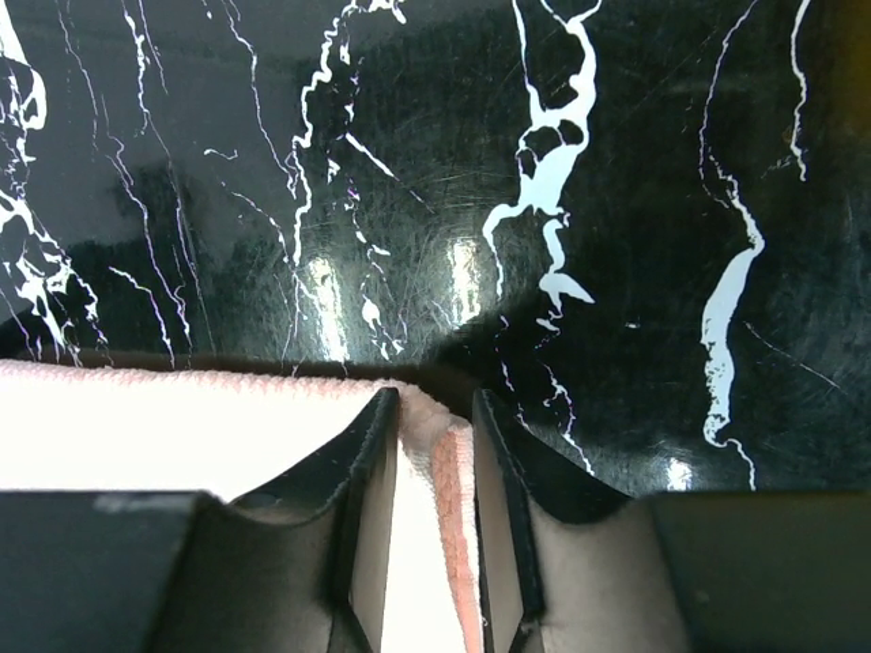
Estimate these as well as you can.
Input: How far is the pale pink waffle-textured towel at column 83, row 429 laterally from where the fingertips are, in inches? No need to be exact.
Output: 6 left
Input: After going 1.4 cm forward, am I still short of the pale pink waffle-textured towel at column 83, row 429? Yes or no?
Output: yes
